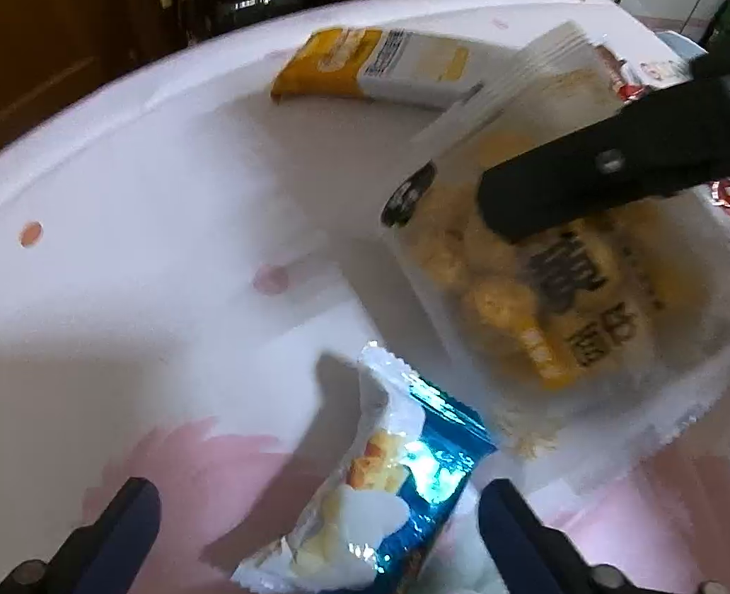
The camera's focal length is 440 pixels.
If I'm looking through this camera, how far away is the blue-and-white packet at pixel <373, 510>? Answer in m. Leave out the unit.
0.099

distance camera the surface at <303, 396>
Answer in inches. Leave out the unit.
5.2

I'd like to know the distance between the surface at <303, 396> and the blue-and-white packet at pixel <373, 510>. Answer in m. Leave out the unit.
0.045

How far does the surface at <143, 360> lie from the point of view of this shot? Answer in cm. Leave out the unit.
13.1

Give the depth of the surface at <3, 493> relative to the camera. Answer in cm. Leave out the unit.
10.5

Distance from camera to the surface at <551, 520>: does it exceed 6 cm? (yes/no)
yes

